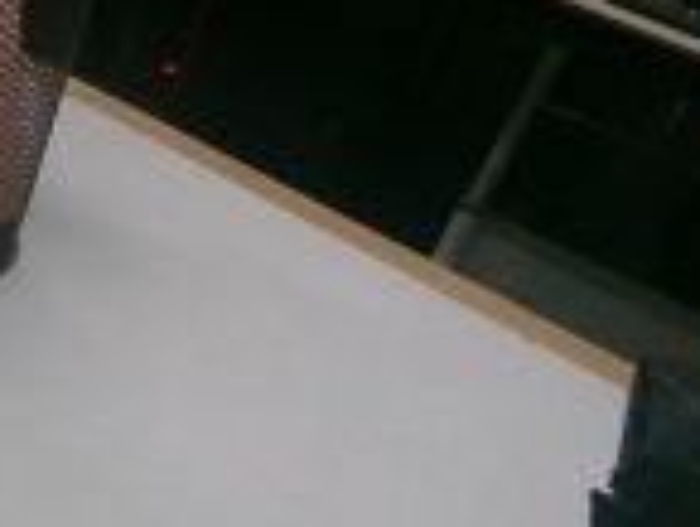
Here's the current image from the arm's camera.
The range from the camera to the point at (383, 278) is 0.45 meters.
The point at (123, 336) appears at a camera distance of 0.31 meters.
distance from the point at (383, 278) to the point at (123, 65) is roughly 1.71 meters
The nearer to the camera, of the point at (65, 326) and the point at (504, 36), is the point at (65, 326).
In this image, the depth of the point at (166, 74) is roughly 2.03 meters.
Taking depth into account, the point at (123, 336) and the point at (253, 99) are 1.69 meters apart.
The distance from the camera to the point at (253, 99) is 1.97 meters.
